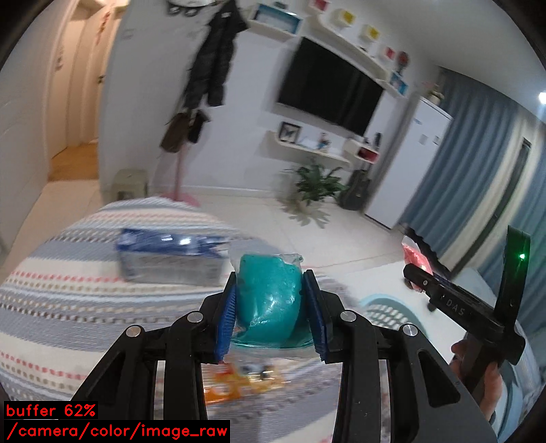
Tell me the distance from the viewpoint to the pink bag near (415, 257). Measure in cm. In camera coordinates, the pink bag near (415, 257) has a depth of 21 cm.
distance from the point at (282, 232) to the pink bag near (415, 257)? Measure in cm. The vector from the point at (282, 232) to the pink bag near (415, 257) has a length of 151 cm.
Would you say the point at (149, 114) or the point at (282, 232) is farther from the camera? For the point at (149, 114) versus the point at (282, 232), the deeper object is the point at (282, 232).
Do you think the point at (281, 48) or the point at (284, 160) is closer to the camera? In the comparison between the point at (281, 48) and the point at (284, 160), the closer to the camera is the point at (281, 48).
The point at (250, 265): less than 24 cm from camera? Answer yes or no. yes
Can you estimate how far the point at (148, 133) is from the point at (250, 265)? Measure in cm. The real-world distance between the point at (250, 265) and the point at (148, 133) is approximately 163 cm.
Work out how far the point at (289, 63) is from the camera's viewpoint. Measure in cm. The point at (289, 63) lies at roughly 130 cm from the camera.
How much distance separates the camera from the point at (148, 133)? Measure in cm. The depth at the point at (148, 133) is 125 cm.
